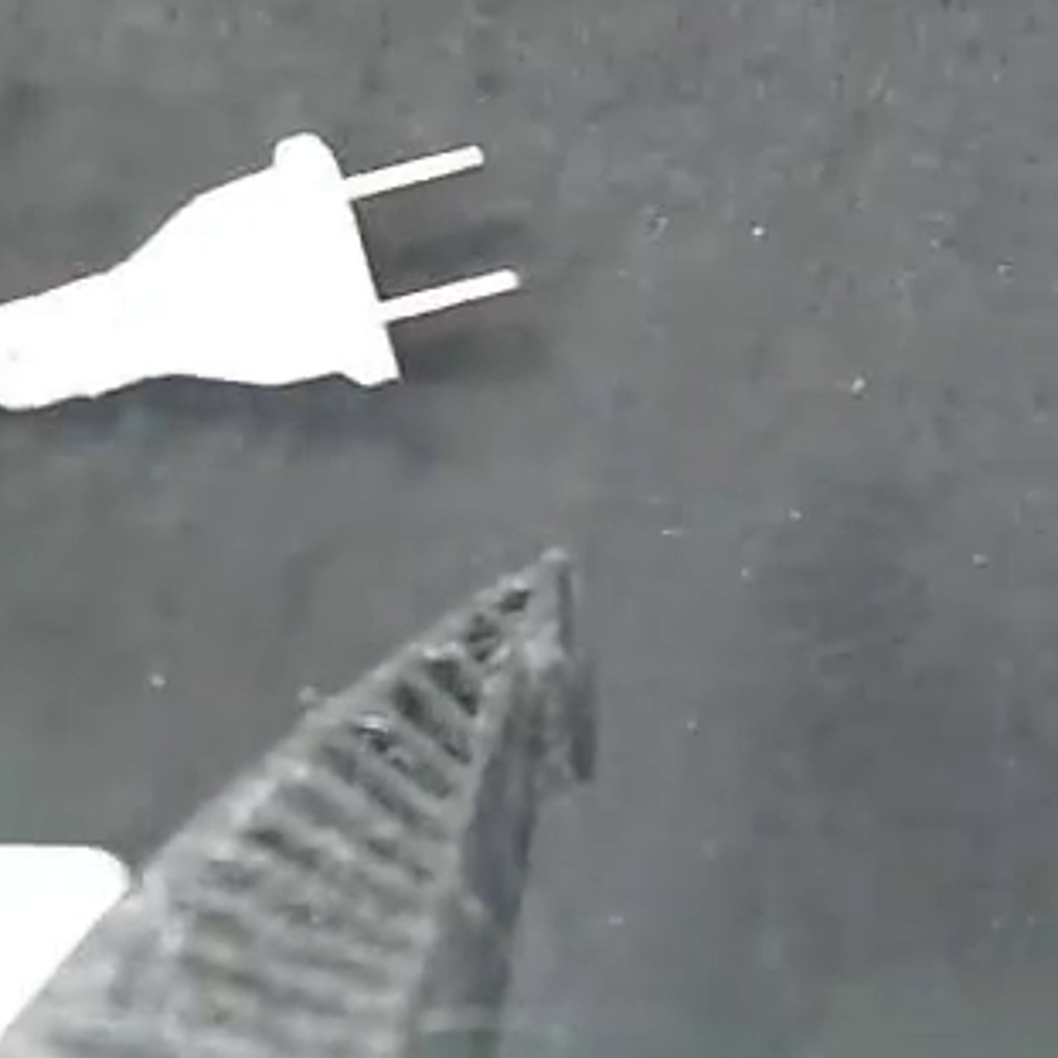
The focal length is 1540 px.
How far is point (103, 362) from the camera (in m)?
0.156
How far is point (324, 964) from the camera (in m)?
0.086
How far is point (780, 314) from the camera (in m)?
0.162
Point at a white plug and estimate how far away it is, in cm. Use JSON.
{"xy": [253, 290], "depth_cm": 15.6}
